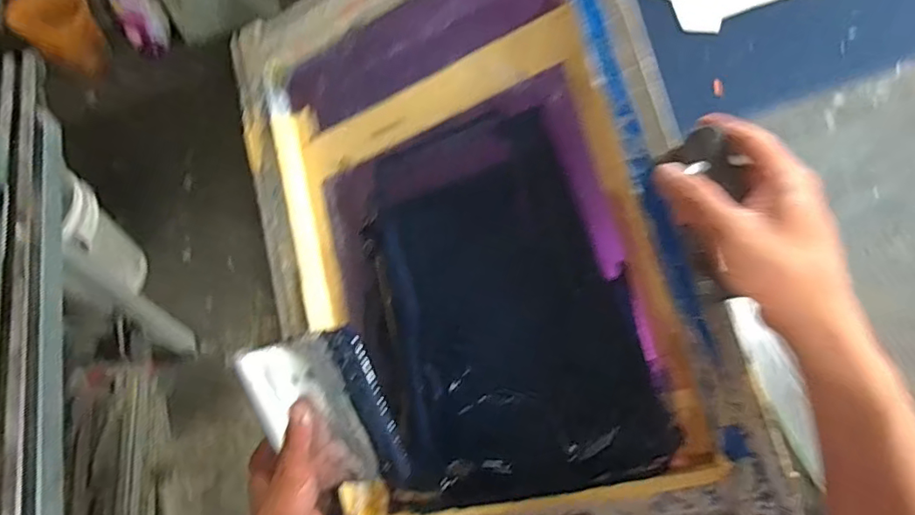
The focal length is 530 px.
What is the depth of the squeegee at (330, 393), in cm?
42.3
